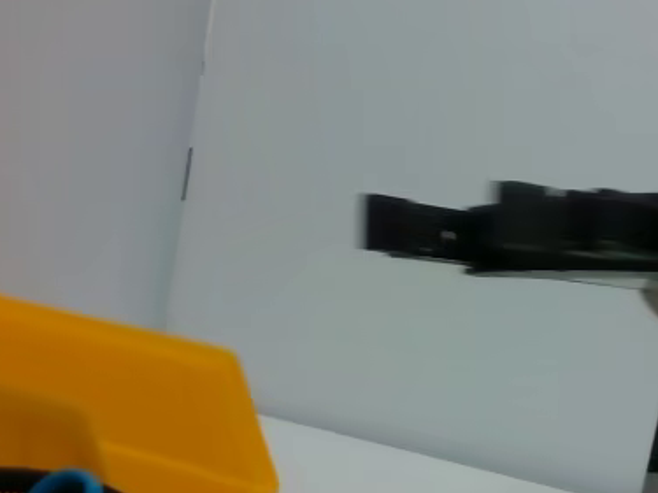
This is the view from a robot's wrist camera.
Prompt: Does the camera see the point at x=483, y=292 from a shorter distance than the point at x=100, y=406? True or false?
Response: False

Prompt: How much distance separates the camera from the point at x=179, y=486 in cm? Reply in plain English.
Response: Relative to the camera, the point at x=179, y=486 sits at a depth of 51.5 centimetres.

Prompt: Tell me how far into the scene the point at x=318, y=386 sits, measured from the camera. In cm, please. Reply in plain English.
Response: Relative to the camera, the point at x=318, y=386 sits at a depth of 86.1 centimetres.

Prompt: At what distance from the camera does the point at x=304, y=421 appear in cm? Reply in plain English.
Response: Relative to the camera, the point at x=304, y=421 sits at a depth of 86.6 centimetres.

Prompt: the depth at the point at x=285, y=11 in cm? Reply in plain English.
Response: The range from the camera to the point at x=285, y=11 is 85.4 centimetres.

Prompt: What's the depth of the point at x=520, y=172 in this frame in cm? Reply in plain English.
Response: The estimated depth of the point at x=520, y=172 from the camera is 81.4 centimetres.

